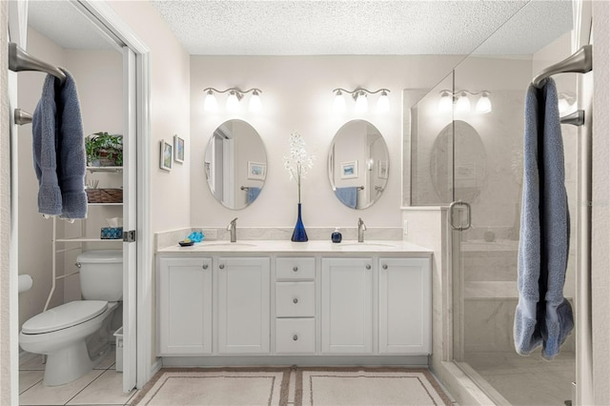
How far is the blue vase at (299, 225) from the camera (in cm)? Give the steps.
Edges: (299, 202), (299, 242)
True size ≈ 32.4 cm
Size in the image = 242 - 202 = 40 px
Focal length ≈ 330 px
Depth = focal length × true size / size in the image = 330 × 32.4 / 40 = 267.3 cm
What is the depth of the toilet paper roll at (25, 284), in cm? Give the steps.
Edges: (22, 274), (22, 292)
True size ≈ 11.5 cm
Size in the image = 292 - 274 = 18 px
Depth = focal length × true size / size in the image = 330 × 11.5 / 18 = 210.8 cm
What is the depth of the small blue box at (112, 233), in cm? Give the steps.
Edges: (100, 233), (123, 233)
True size ≈ 16.5 cm
Size in the image = 123 - 100 = 23 px
Depth = focal length × true size / size in the image = 330 × 16.5 / 23 = 236.7 cm
